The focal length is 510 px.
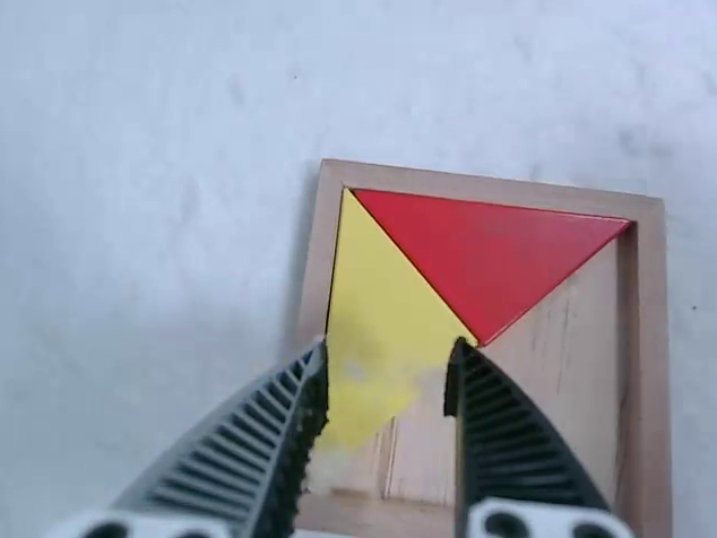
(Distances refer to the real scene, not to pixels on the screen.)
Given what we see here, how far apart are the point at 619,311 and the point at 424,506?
93 millimetres

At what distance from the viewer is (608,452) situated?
16.6cm

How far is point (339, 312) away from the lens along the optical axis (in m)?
0.170

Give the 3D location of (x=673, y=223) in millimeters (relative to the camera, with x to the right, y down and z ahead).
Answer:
(114, -17, 186)

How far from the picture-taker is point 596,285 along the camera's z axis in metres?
0.179

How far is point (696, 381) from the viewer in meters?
0.173

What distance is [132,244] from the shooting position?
180 mm

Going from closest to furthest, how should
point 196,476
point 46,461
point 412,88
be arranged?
point 196,476 → point 46,461 → point 412,88

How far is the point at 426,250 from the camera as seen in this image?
17.4 centimetres

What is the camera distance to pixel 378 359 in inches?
6.57

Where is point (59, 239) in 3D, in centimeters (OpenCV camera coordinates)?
(-10.5, -1.1, 18.0)

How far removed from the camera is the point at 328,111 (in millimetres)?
194

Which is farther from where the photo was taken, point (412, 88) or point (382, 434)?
point (412, 88)

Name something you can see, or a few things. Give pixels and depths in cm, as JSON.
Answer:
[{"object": "square wooden tray", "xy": [646, 338], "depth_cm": 17.2}, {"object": "red triangle", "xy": [482, 252], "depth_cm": 17.5}, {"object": "yellow triangle", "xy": [380, 296], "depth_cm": 17.1}]

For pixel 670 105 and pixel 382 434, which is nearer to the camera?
pixel 382 434

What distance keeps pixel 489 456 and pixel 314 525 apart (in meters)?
0.088

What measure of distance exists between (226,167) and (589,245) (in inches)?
5.17
